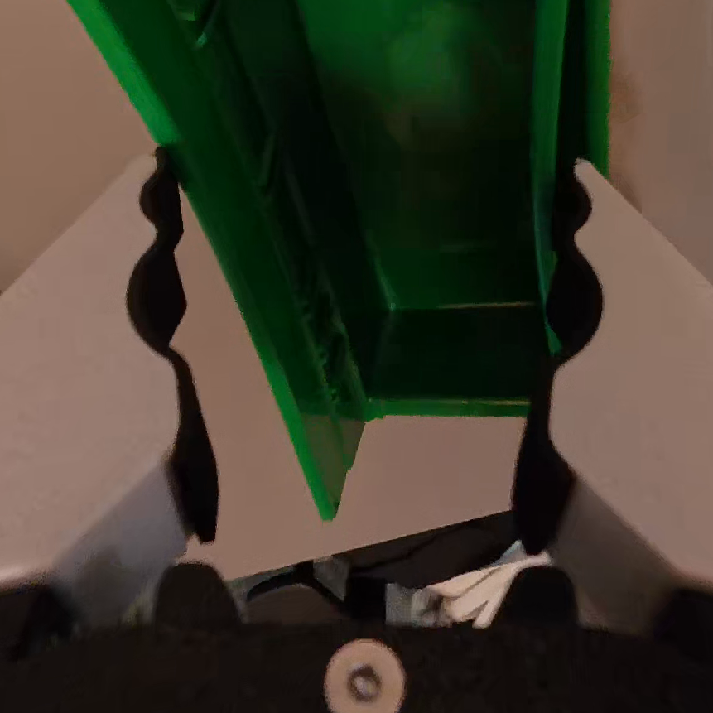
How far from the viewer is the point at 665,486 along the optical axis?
0.236ft

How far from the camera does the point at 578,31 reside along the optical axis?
0.12 meters

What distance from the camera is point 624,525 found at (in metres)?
0.07

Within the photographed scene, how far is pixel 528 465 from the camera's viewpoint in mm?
81

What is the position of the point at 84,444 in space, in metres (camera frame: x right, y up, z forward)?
(-0.029, -0.008, 0.077)

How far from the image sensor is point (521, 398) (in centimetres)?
23.6

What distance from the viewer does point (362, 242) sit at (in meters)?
0.23

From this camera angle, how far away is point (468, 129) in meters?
0.20

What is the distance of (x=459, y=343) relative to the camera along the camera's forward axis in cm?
25.0

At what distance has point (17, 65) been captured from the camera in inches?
10.20
